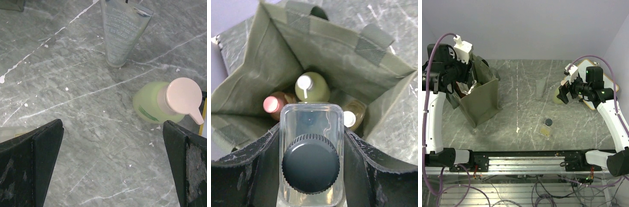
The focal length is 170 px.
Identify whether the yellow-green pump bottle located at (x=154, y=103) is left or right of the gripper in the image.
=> right
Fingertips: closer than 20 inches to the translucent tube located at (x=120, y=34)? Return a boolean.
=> true
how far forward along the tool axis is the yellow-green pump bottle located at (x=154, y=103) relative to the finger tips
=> 3.2 inches
